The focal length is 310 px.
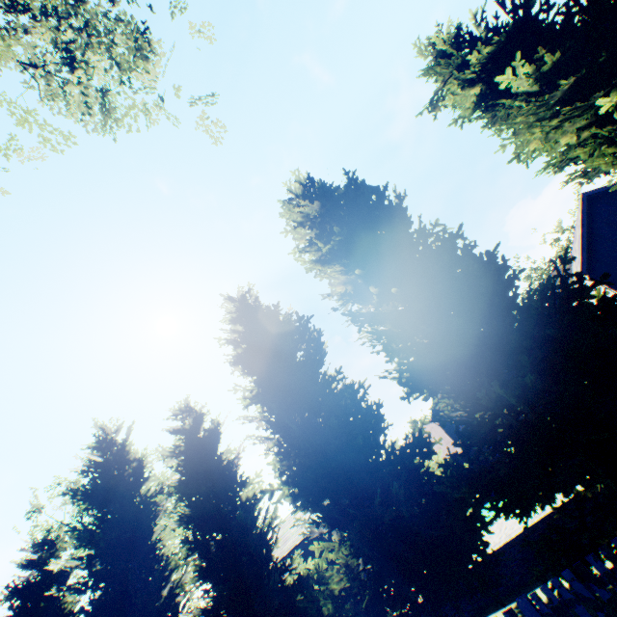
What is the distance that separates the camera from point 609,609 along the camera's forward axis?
5176 mm

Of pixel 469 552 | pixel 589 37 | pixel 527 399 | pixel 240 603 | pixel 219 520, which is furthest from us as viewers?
pixel 219 520

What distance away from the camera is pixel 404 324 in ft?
24.5

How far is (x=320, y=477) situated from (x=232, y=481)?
512 cm

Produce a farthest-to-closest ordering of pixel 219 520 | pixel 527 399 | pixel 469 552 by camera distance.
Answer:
pixel 219 520 → pixel 469 552 → pixel 527 399

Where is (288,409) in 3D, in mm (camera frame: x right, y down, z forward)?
(-620, 3158, 9672)

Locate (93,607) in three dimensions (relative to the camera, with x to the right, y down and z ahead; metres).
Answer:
(-7.57, 10.52, 10.84)

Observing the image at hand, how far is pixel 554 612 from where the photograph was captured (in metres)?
3.98

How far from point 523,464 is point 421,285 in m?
3.47

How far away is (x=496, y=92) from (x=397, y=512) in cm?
1176

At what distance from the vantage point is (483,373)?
640 centimetres

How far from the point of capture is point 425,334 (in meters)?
7.16

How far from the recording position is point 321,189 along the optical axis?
9094 mm

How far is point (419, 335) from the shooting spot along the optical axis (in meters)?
7.14

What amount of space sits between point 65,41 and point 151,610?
673 inches

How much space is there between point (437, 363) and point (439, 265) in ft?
6.49

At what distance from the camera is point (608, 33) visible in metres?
7.02

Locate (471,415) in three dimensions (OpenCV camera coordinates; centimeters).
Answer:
(282, 184, 532)

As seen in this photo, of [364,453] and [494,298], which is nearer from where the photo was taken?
[494,298]

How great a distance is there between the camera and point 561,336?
5.12 metres

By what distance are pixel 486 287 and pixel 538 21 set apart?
6872 mm

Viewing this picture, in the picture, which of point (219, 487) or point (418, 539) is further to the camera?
point (219, 487)
